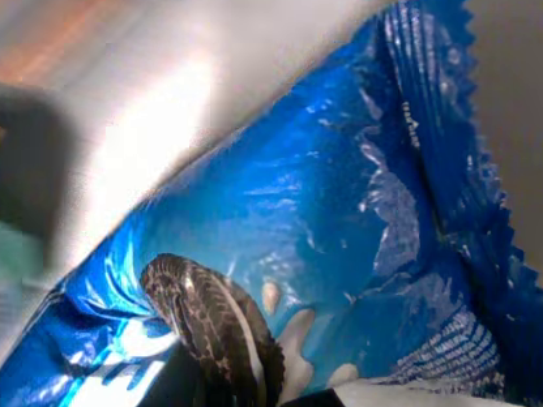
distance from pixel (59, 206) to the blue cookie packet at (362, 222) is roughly 6.9 centimetres
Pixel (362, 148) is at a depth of 7.1 centimetres.
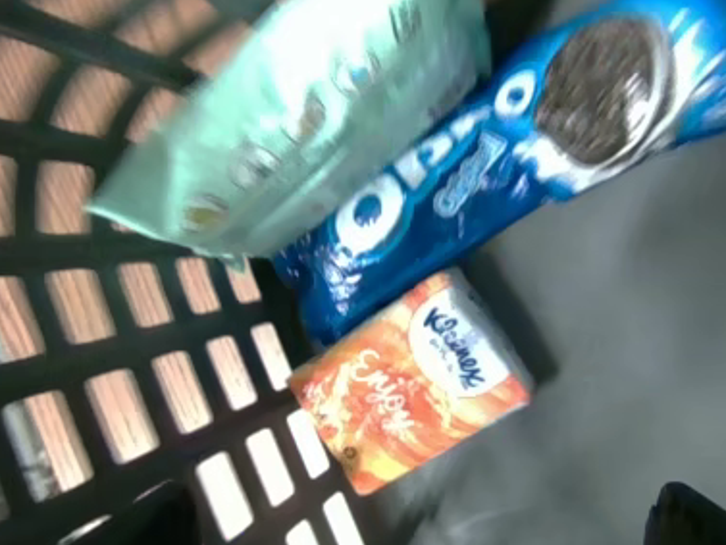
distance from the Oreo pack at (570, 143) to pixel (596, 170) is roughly 1.1 centimetres
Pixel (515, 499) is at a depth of 23.1 centimetres.
